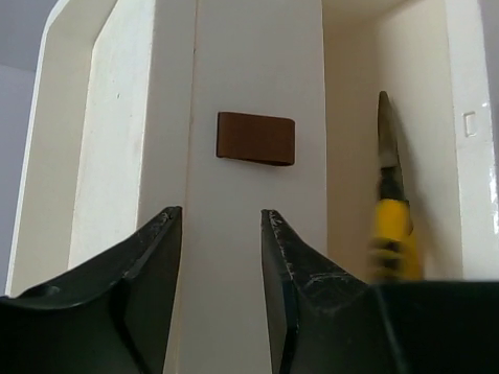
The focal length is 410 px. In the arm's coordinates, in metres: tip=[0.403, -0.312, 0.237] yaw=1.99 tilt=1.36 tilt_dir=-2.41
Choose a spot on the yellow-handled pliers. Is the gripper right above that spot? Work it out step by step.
Yellow-handled pliers: at (392, 219)
Spot straight below the gripper: (434, 245)
Gap right in the image ≈ -0.009 m
Gap up in the image ≈ 0.013 m
Image right, in the arm's axes = (cos(yaw), sin(yaw)) = (cos(1.99), sin(1.99)) = (-0.407, 0.913)
Image up, in the arm's axes = (-sin(yaw), cos(yaw)) = (-0.913, -0.407)
Move = gap right × image right + gap up × image up = -0.009 × (-0.407, 0.913) + 0.013 × (-0.913, -0.407) = (-0.008, -0.014) m
Goal = tip + move = (0.403, -0.312) + (-0.008, -0.014) = (0.395, -0.326) m
Length of the move = √((-0.008)² + (-0.014)²) = 0.016 m
Lined up (within 0.02 m)? 0.016 < 0.02, so yes
